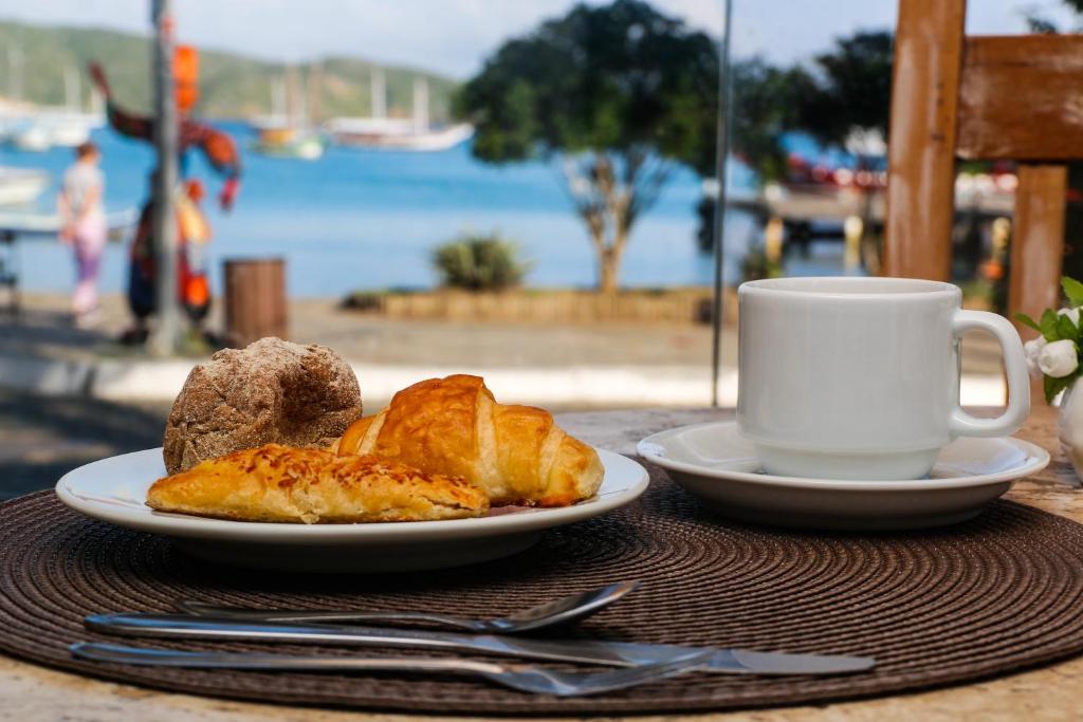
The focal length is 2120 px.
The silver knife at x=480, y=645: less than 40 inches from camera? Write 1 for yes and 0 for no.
1
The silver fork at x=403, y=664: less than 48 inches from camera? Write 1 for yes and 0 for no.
1
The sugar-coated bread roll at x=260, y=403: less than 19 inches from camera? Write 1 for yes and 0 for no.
0
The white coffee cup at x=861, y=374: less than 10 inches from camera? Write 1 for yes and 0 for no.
0
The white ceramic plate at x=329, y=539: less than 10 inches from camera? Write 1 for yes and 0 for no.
0
